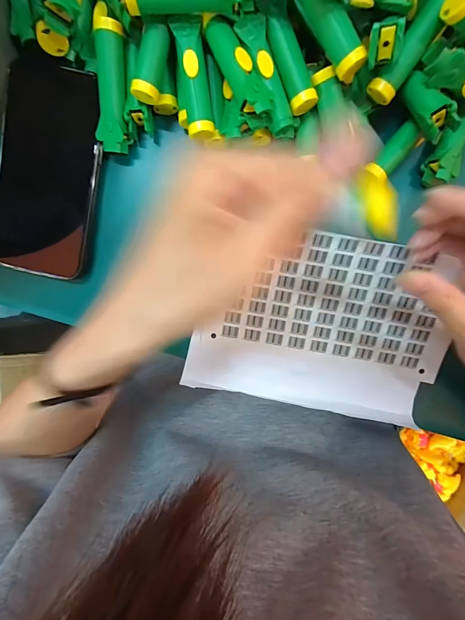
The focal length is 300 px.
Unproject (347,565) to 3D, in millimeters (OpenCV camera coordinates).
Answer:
(72, 158, 183)

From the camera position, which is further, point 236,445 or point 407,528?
point 236,445

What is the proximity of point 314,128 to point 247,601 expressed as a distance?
310 mm

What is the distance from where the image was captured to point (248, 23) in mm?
198

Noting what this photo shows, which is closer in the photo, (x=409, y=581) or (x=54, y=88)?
(x=409, y=581)

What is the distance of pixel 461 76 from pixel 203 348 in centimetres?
26.8

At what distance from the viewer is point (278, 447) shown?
11.39 inches

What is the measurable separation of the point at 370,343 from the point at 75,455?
0.26m

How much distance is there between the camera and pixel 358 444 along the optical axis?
0.29 meters

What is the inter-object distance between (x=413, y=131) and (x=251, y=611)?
32.8cm

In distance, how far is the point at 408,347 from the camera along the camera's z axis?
0.843 ft

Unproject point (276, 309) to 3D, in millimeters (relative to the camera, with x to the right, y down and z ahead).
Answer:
(38, 0, 260)

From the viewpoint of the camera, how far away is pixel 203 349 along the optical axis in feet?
0.87

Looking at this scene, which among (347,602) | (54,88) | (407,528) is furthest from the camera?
(54,88)

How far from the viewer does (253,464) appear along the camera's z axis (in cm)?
26.3

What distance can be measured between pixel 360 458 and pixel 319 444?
0.04m

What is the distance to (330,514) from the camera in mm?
216

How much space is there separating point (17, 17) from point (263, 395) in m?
0.35

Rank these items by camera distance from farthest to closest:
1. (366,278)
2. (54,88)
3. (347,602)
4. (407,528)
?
1. (54,88)
2. (366,278)
3. (407,528)
4. (347,602)

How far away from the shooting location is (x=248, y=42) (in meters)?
0.20

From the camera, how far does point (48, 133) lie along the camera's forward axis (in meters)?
0.28

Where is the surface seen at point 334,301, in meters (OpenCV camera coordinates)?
(0.087, -0.008, 0.252)
